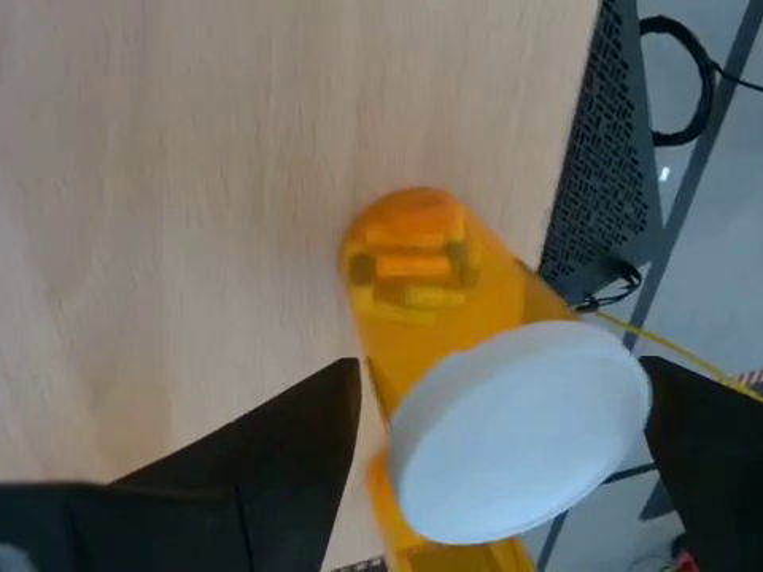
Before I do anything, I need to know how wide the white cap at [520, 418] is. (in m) 0.042 m.
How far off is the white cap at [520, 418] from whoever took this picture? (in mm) 75 mm.
